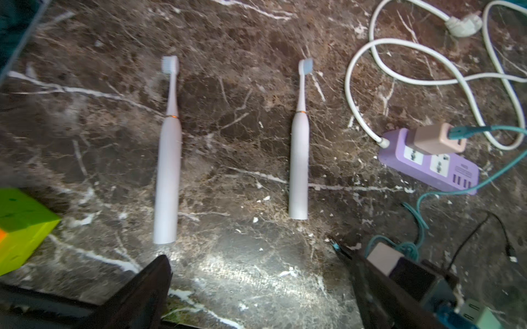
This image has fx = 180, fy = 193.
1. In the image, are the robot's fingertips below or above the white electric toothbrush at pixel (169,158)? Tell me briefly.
The robot's fingertips appear below the white electric toothbrush at pixel (169,158) in the image.
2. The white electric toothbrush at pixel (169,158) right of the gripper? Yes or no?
No
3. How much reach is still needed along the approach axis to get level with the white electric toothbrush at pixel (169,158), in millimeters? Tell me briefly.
129mm or so.
